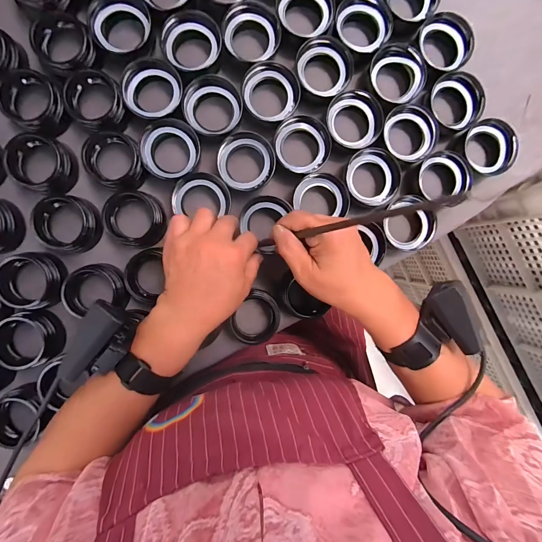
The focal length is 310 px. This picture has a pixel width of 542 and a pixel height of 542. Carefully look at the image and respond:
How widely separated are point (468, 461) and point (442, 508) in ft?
0.190

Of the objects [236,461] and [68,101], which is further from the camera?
[68,101]

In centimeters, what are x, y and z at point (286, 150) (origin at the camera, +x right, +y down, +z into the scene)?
(2.0, -15.4, 39.2)

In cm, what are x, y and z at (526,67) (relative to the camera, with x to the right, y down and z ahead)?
(34.0, -27.0, 40.9)

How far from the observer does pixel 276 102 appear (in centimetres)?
38.6

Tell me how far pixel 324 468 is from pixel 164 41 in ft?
1.480

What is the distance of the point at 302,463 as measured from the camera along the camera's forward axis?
0.229 metres

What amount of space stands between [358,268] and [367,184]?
15.3 cm

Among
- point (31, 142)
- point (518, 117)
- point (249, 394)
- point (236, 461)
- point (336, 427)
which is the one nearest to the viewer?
point (236, 461)

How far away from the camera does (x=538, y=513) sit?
207 millimetres

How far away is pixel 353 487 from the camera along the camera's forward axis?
21.6cm

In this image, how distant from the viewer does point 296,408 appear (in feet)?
0.894

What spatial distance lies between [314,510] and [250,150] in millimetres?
360

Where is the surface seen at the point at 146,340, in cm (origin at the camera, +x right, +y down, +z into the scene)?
(-11.5, 6.4, 28.4)

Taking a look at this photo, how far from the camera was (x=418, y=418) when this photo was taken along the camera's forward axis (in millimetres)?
333

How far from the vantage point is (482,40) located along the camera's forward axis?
41.4 centimetres

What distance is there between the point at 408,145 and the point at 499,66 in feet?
0.543

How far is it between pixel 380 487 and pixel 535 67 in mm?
539

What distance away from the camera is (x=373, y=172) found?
1.276ft

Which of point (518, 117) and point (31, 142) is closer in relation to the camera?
point (31, 142)

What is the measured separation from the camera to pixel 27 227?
369 mm

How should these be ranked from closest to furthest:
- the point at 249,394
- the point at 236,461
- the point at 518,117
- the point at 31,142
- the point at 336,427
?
the point at 236,461, the point at 336,427, the point at 249,394, the point at 31,142, the point at 518,117
